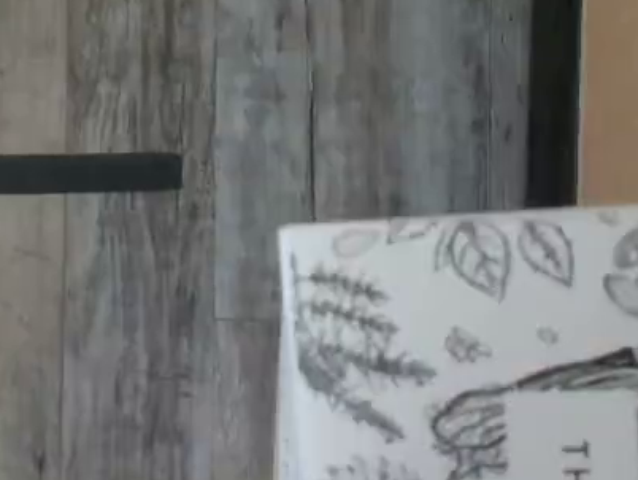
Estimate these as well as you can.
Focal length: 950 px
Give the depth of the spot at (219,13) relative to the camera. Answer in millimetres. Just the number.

464

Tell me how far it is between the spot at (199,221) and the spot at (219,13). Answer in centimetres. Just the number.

10.1

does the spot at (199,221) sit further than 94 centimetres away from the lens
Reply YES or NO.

NO

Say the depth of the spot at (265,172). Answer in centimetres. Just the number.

46.3

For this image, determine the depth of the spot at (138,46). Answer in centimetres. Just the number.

46.1

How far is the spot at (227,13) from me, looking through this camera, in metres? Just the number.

0.465

